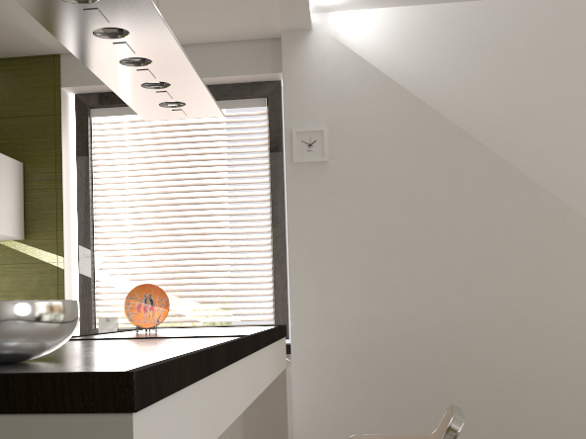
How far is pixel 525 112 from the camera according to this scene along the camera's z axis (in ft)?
15.0

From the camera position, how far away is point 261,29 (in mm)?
4638

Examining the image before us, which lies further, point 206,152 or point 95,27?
point 206,152

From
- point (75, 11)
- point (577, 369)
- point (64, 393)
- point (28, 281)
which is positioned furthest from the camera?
point (28, 281)

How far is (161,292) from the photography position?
342cm

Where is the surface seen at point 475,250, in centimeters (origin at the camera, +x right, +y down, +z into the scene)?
(92, 16, 453)

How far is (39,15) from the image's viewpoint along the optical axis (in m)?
2.25

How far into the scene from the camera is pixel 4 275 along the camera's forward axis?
4.78 metres

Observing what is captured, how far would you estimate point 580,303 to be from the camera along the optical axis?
4.48 m

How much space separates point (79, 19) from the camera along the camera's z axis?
7.55ft

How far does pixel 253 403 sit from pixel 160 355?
8.09ft

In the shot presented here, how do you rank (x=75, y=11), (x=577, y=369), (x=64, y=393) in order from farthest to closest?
(x=577, y=369) → (x=75, y=11) → (x=64, y=393)

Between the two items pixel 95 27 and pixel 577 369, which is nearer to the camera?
pixel 95 27

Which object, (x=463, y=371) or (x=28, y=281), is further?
(x=28, y=281)

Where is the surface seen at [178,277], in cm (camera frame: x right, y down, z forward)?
(-65, 33, 492)

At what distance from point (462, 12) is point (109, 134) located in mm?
2036

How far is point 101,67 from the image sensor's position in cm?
276

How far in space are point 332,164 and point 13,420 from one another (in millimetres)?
3588

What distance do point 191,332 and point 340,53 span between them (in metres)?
2.05

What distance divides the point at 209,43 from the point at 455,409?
2.65 metres

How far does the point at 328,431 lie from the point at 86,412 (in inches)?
138

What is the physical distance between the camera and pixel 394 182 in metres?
4.59

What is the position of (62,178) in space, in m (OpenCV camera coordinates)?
(-1.28, -0.23, 4.81)
